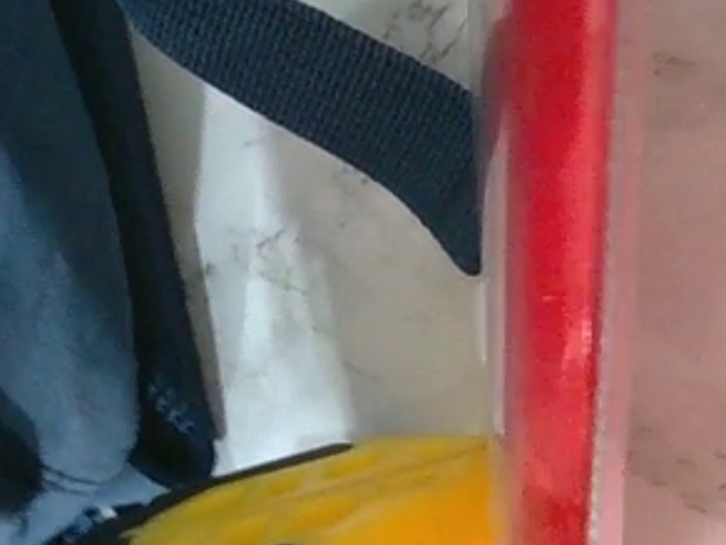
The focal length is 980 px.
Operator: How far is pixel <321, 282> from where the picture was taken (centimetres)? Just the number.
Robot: 19
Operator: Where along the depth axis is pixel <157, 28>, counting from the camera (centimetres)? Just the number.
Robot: 14
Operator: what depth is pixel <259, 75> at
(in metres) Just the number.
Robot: 0.14
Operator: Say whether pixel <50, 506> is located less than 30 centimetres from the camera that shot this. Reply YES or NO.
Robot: YES
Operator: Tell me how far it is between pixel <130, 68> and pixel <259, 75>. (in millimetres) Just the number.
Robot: 85
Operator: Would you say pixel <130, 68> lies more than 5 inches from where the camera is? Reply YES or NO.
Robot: YES
